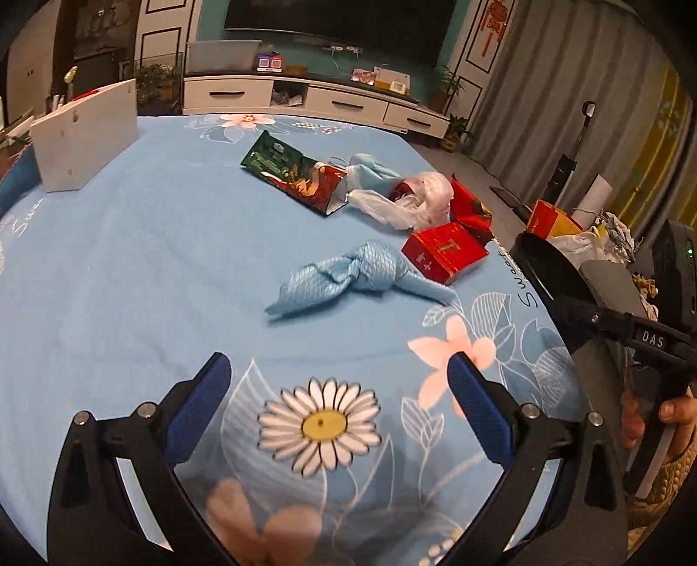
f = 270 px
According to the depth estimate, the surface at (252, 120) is 0.435 meters from the camera.
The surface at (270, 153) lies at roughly 0.288 meters from the camera.
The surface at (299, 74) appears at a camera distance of 1.380 meters.
